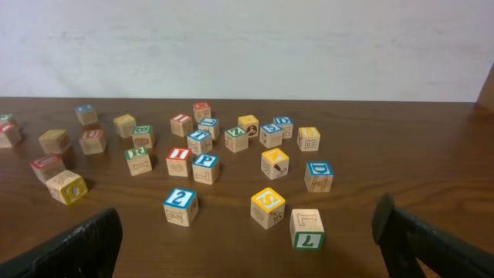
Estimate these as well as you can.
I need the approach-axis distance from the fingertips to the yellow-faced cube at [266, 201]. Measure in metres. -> The yellow-faced cube at [266, 201]: 0.155 m.
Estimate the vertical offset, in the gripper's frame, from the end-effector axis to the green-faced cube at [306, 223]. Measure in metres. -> The up/down offset of the green-faced cube at [306, 223] from the tool axis, in gripper coordinates, is 0.117 m down.
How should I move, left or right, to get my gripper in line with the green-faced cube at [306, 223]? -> Right!
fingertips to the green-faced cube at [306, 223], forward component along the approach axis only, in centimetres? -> Estimated 12.7 cm.
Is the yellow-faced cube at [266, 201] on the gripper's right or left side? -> Right for the yellow-faced cube at [266, 201].
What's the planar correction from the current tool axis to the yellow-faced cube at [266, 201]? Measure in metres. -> The gripper should go 0.024 m right and 0.110 m down.
